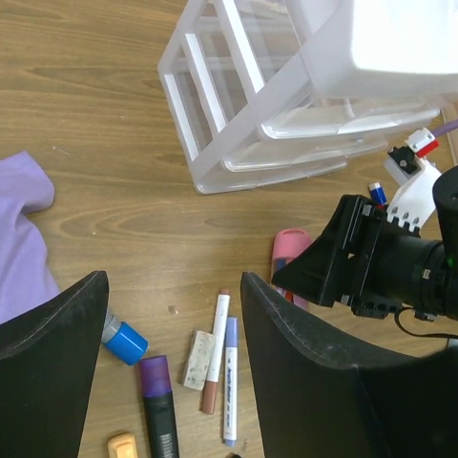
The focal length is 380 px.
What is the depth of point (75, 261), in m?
0.35
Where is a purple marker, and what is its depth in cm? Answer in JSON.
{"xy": [158, 400], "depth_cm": 33.5}
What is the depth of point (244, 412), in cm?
37.9
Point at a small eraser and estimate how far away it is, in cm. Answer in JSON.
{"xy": [202, 343], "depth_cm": 36.8}
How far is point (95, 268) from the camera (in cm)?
35.8
